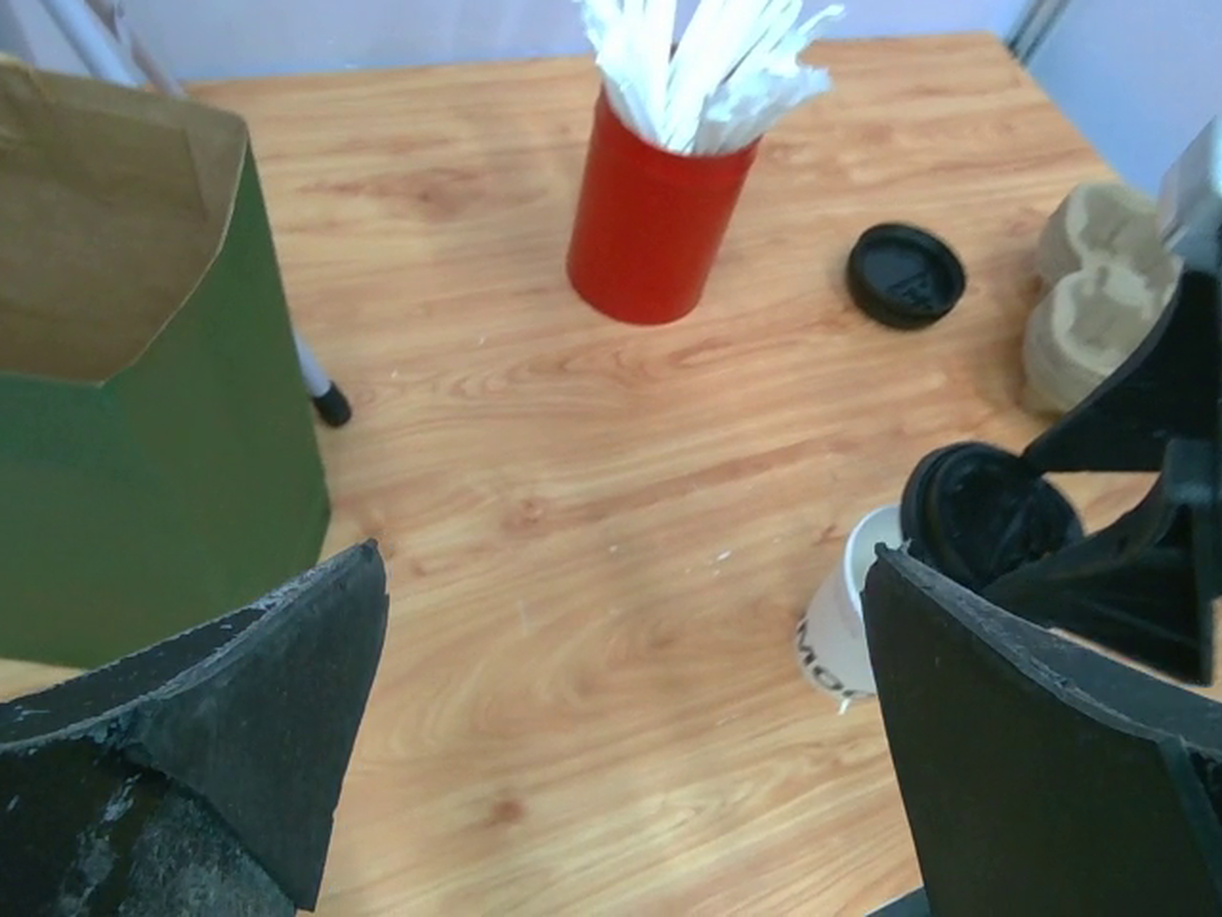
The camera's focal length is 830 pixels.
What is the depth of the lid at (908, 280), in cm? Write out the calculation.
Real size ≈ 9.0 cm
Opposite edges: (854, 246), (951, 307)
Apparent size = √((951 - 854)² + (307 - 246)²) = 115 px
Distance = focal length × real size / apparent size = 830 × 9.0 / 115 = 65.0 cm
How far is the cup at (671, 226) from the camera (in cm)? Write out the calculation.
Real size ≈ 9.7 cm
Opposite edges: (581, 196), (721, 243)
Apparent size = √((721 - 581)² + (243 - 196)²) = 148 px
Distance = focal length × real size / apparent size = 830 × 9.7 / 148 = 54.4 cm
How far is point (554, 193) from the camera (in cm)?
65.2
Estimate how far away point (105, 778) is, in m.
0.068
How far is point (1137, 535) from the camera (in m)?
0.256
